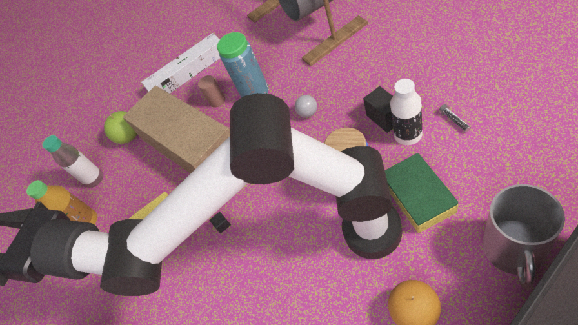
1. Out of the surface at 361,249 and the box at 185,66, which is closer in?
From the camera's viewpoint, the closer of the surface at 361,249 and the box at 185,66 is the surface at 361,249.
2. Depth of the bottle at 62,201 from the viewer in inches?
The depth of the bottle at 62,201 is 31.5 in.
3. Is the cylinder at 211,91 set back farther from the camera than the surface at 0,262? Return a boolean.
True
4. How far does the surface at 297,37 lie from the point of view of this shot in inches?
Along the camera's viewing axis, the surface at 297,37 is 40.1 in out.
